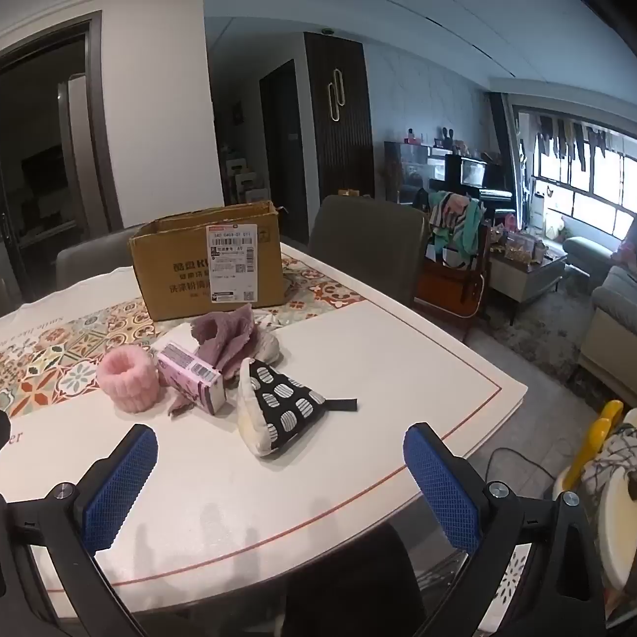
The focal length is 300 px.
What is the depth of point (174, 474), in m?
0.240
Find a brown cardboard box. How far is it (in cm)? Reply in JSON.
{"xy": [176, 266], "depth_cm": 42.6}
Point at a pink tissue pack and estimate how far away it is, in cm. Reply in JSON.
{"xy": [186, 372], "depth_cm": 27.2}
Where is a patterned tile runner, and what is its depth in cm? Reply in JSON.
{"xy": [45, 370], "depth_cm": 39.0}
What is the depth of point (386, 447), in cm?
24.7
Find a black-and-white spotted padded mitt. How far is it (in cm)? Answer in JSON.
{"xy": [276, 407], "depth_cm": 24.8}
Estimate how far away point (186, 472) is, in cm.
24.2
